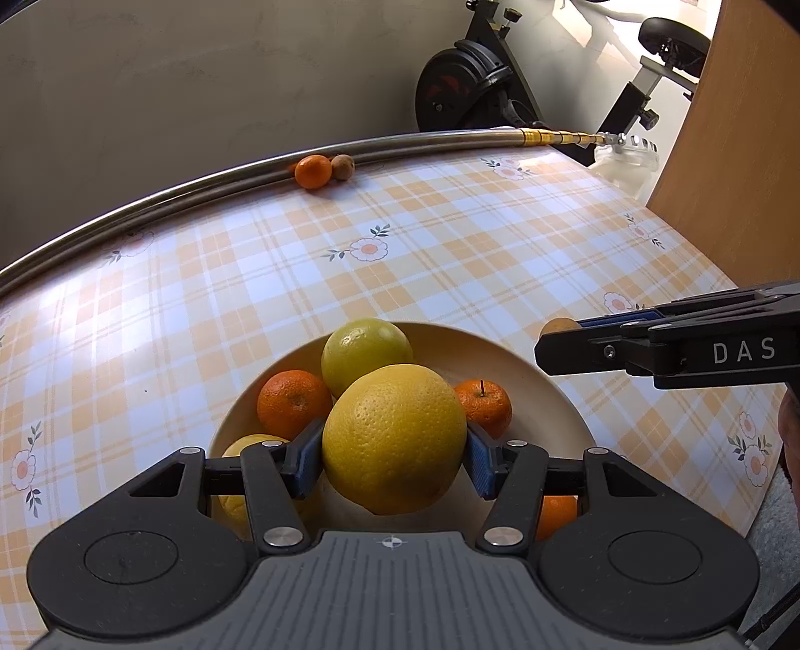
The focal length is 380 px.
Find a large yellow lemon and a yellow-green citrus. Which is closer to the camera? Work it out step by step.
Large yellow lemon: pixel (395, 440), depth ≈ 10.7 cm
Yellow-green citrus: pixel (368, 353), depth ≈ 17.5 cm
Comparison: 10.7 < 17.5
Answer: large yellow lemon
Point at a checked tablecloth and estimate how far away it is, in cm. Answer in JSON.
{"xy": [200, 300], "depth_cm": 25.2}
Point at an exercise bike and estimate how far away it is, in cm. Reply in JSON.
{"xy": [475, 90], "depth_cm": 96.0}
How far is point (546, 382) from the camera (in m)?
0.195
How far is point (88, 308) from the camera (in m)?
0.238
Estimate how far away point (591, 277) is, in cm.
30.1
